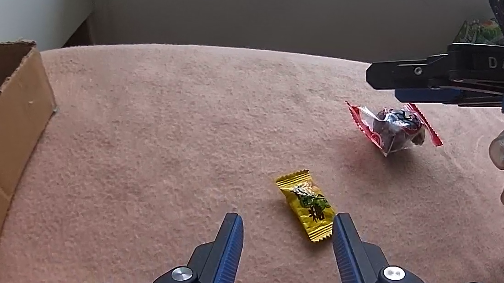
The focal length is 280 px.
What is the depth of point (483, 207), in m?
0.213
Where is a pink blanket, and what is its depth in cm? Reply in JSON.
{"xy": [159, 140], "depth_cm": 18.7}
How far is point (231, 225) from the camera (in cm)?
10.8
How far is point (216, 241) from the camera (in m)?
0.098
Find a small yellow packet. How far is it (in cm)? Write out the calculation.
Position in the image: (307, 200)
Edge pixels: (294, 213), (323, 195)
Size in the image = sqrt((323 - 294)**2 + (213 - 195)**2) = 34 px
True size ~ 2.2 cm
Distance from the camera = focal length * true size / size in the image = 280 * 2.2 / 34 = 18.1 cm
